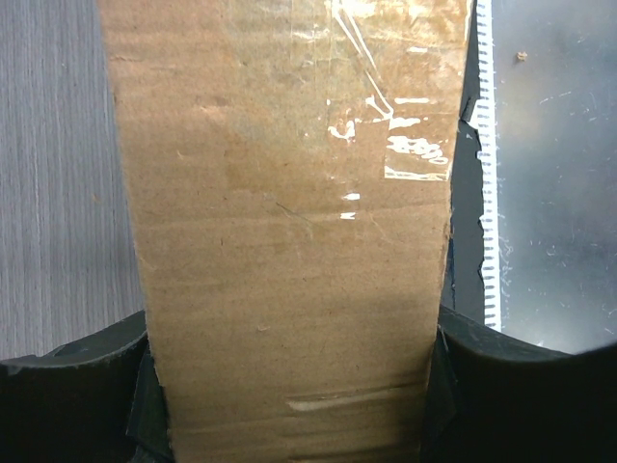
pixel 293,331 to pixel 260,143 dist (cm): 4
estimated depth of pixel 301,447 (cm): 8
range to pixel 260,143 (cm): 7
depth at pixel 233,109 (cm): 7
